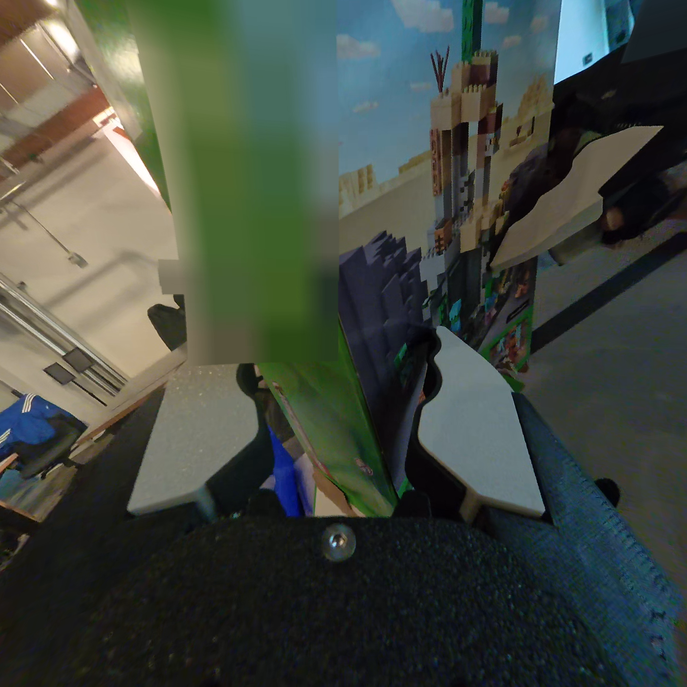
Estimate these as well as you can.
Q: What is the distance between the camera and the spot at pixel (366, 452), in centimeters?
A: 12.8 centimeters or so.
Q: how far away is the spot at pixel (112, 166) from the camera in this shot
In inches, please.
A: It's about 142.1 inches away.
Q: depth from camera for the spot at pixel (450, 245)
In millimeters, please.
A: Roughly 132 millimeters from the viewpoint.
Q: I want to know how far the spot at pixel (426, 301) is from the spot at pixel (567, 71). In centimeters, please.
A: Best guess: 672.6 centimeters.
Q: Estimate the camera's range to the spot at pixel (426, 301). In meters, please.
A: 0.127 meters, roughly.
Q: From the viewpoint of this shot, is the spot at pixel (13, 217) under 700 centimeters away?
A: Yep.
